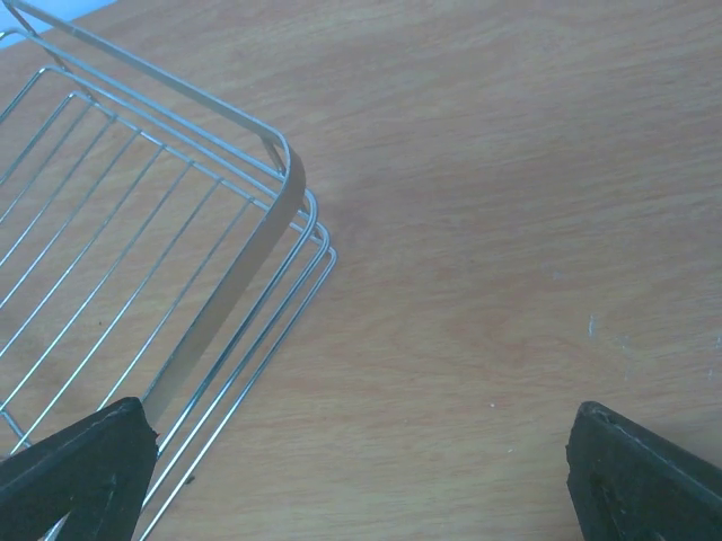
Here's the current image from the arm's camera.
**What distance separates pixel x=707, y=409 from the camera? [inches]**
7.5 in

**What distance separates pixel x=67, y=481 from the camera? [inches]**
2.7 in

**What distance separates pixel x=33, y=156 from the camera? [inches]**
15.1 in

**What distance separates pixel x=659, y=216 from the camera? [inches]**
8.7 in

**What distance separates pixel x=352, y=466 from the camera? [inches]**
8.9 in

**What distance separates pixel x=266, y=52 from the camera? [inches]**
13.2 in

